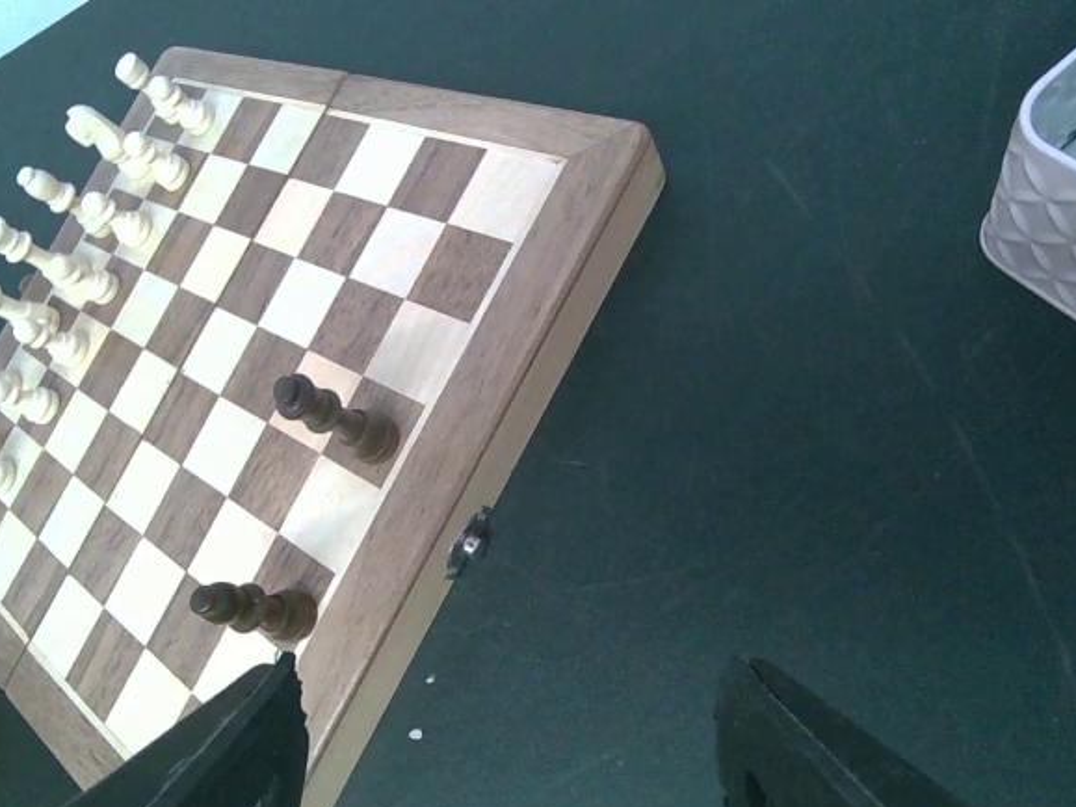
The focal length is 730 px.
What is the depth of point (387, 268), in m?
0.262
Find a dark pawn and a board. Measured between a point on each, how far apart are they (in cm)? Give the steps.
Dark pawn: at (370, 432), depth ≈ 22.8 cm
Board: at (411, 246), depth ≈ 26.0 cm
Difference in the image plane ≈ 6.8 cm
Depth difference = 26.0 − 22.8 = 3.2 cm
Distance = √(difference in the image plane² + depth difference²) = √(6.8² + 3.2²) = 7.5 cm
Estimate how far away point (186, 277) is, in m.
0.312
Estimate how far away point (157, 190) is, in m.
0.342
